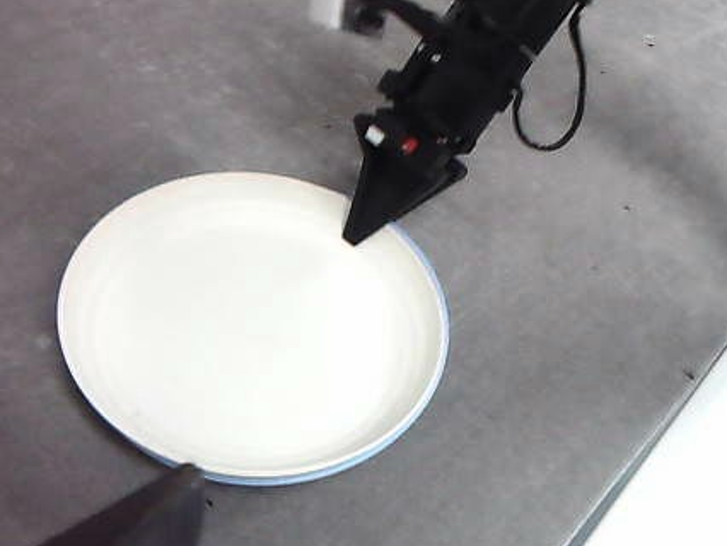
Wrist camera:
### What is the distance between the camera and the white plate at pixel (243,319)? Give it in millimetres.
472 mm

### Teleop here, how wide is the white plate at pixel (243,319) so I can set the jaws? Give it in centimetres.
22.1 cm

